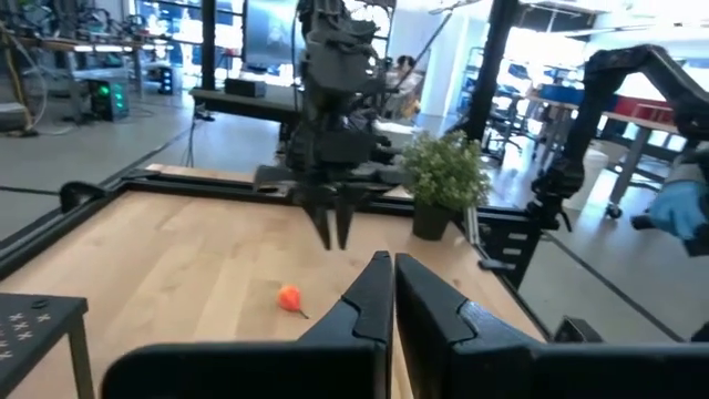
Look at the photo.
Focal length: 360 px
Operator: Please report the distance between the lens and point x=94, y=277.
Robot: Approx. 48.1 centimetres
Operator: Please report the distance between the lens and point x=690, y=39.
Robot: Approx. 394.2 centimetres
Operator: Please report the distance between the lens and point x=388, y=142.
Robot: Approx. 116.0 centimetres
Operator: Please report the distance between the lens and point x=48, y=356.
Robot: Approx. 36.1 centimetres
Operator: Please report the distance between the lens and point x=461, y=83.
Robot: Approx. 442.6 centimetres
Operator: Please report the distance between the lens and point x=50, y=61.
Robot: Approx. 416.6 centimetres
